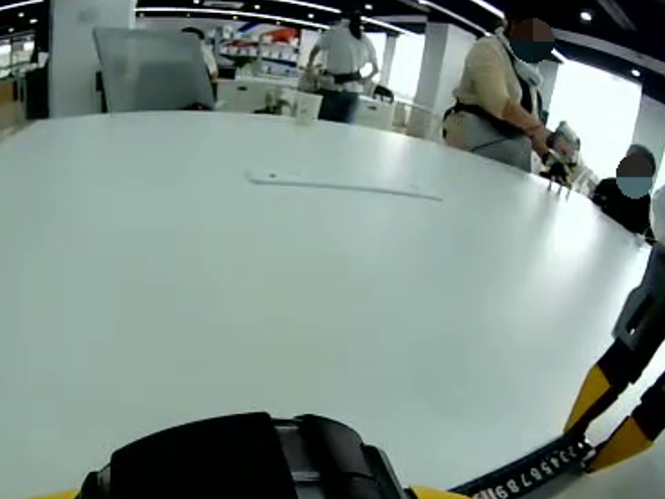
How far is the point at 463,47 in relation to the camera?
16.750 ft

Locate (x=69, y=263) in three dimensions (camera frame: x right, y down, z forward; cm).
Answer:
(-19.8, 0.3, 24.2)

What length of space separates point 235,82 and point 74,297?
3.01 metres

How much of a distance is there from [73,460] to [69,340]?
82mm

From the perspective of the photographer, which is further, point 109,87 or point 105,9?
point 105,9

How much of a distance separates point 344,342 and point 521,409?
131 millimetres

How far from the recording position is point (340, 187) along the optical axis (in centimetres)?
53.3

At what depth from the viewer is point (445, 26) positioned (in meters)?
4.94

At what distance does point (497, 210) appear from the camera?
0.68 m

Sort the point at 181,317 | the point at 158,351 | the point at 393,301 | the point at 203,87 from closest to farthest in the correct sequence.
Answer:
the point at 158,351 < the point at 181,317 < the point at 393,301 < the point at 203,87

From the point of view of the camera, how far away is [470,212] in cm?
59.6

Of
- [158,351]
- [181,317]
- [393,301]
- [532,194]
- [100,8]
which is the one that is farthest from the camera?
[100,8]

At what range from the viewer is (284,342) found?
0.22m

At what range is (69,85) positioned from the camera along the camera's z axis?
2729mm

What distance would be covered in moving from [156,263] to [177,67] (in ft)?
3.67

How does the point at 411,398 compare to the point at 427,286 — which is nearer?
the point at 411,398

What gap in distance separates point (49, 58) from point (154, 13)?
10.779 feet

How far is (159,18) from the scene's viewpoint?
5027 mm

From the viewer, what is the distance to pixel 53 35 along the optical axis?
2.40 meters

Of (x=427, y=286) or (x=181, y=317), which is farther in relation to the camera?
(x=427, y=286)

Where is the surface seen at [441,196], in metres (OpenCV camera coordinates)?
(0.189, -0.095, 0.638)

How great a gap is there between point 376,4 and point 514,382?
261.10 inches

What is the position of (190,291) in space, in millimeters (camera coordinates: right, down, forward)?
(-96, 27, 245)
